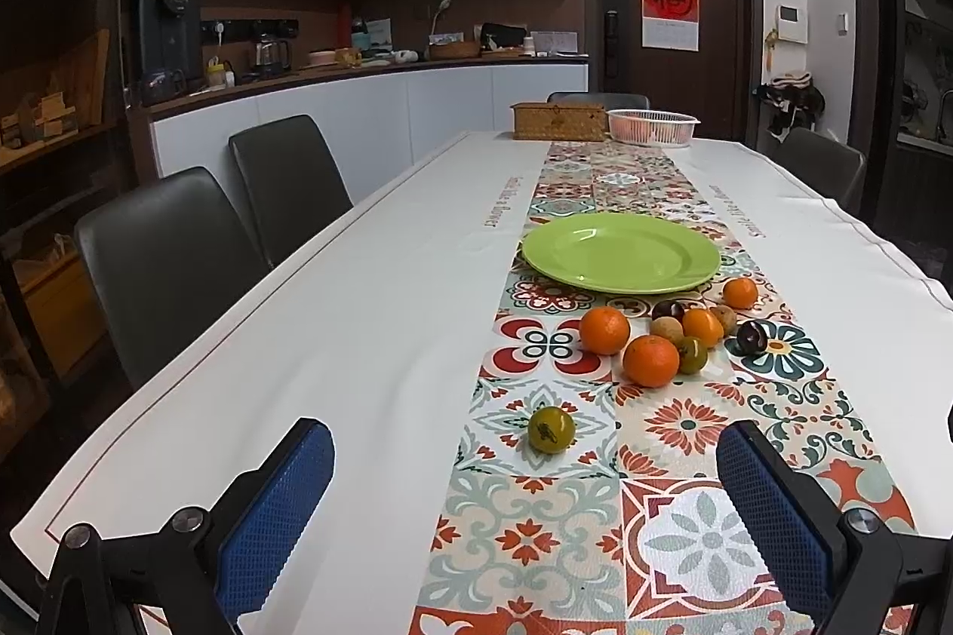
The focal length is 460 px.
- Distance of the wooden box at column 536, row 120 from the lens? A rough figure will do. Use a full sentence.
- The wooden box at column 536, row 120 is at a depth of 124 cm.
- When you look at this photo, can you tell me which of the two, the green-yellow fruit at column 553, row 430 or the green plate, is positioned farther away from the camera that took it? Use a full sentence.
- Comparing the green plate and the green-yellow fruit at column 553, row 430, the more distant object is the green plate.
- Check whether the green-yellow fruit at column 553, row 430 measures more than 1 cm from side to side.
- yep
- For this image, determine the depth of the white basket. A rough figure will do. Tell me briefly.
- The depth of the white basket is 119 cm.
